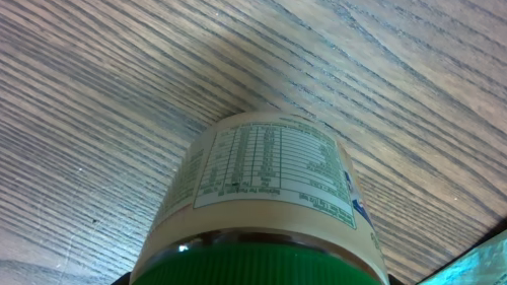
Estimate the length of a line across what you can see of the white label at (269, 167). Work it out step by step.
True size ≈ 3.8 cm
Edges: (207, 160), (345, 177)
Apparent size = √((345 - 207)² + (177 - 160)²) = 139 px
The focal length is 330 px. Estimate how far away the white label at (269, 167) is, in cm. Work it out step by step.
Depth = focal length · true size / apparent size = 330 · 3.8 / 139 = 9.0 cm
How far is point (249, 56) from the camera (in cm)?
14.2
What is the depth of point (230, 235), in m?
0.064
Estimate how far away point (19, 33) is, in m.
0.137
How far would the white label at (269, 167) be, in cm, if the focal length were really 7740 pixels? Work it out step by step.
Depth = focal length · true size / apparent size = 7740 · 3.8 / 139 = 211.6 cm
